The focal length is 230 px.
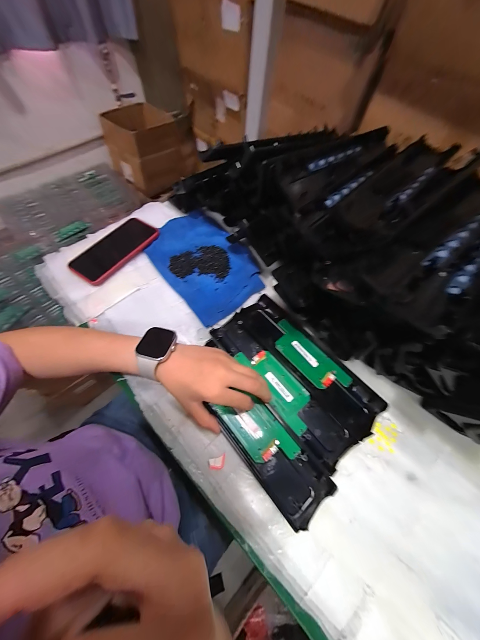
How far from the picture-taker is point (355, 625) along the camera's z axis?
23.3 centimetres

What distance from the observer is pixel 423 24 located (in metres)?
0.558

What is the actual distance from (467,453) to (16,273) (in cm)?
115.3

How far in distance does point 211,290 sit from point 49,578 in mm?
357

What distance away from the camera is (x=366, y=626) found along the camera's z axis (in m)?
0.232

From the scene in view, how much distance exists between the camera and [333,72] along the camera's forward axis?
85.3 centimetres

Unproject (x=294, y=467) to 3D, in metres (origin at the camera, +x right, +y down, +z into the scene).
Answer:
(0.069, 0.187, 0.287)

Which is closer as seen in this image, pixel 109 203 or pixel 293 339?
pixel 293 339

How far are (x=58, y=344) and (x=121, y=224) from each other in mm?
288

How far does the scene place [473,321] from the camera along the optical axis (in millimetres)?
220

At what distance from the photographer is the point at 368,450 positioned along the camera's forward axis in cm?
30.2

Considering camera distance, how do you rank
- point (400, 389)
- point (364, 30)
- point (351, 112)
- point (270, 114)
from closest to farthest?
point (400, 389), point (364, 30), point (351, 112), point (270, 114)

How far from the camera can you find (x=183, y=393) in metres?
0.272

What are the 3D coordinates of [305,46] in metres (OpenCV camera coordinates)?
(0.241, -1.010, 0.833)

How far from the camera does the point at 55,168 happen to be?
1273 millimetres

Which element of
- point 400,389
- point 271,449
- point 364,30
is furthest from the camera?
point 364,30

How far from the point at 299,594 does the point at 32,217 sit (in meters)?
1.711

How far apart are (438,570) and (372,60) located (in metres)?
1.298

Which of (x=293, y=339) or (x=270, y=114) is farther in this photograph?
(x=270, y=114)

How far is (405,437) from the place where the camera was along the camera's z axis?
0.314 meters

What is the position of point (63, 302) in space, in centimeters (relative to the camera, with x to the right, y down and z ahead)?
(-30.1, -2.9, 38.3)

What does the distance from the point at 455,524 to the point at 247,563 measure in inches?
34.32
